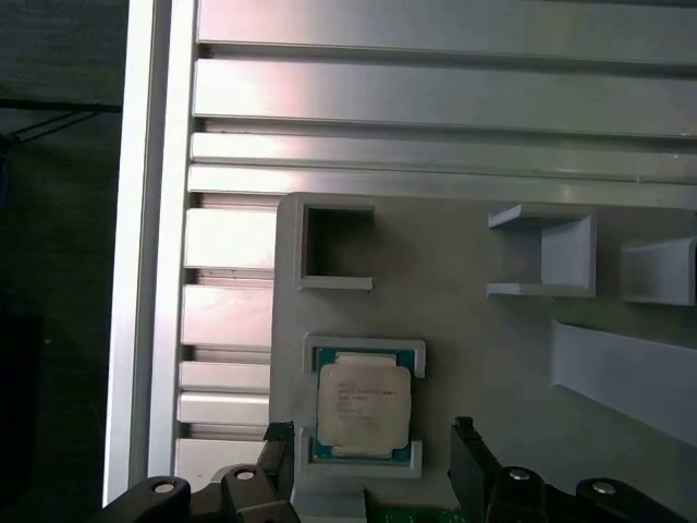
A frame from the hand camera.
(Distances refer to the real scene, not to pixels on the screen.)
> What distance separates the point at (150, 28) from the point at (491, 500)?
0.261 m
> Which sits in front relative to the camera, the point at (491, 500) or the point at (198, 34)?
the point at (491, 500)
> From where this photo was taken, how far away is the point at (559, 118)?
0.229 m
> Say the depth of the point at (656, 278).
0.198 m
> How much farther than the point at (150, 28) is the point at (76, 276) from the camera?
0.859 m
